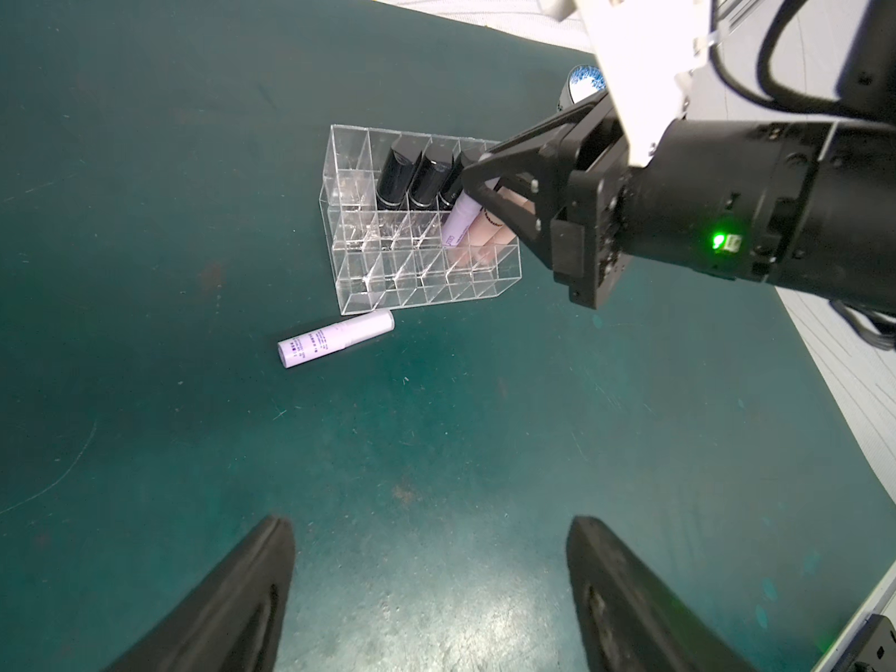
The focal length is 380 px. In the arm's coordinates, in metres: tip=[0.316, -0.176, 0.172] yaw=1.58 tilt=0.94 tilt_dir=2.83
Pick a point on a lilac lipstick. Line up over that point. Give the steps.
Lilac lipstick: pixel (460, 224)
Going straight down, the gripper lands at: (329, 513)
Error right in the picture ≈ 0.055 m
Error up in the picture ≈ 0.162 m
Picture right, in the arm's axes = (cos(yaw), sin(yaw)) = (cos(1.58), sin(1.58)) = (-0.009, 1.000)
Picture up, in the arm's axes = (-sin(yaw), cos(yaw)) = (-1.000, -0.009)
Move = error right × picture right + error up × picture up = 0.055 × (-0.009, 1.000) + 0.162 × (-1.000, -0.009) = (-0.162, 0.054) m
Goal = tip + move = (0.316, -0.176) + (-0.162, 0.054) = (0.154, -0.122) m
Distance to move = √((-0.162)² + 0.054²) = 0.171 m
Lined up before moving (within 0.02 m)? 0.171 ≥ 0.02, so no
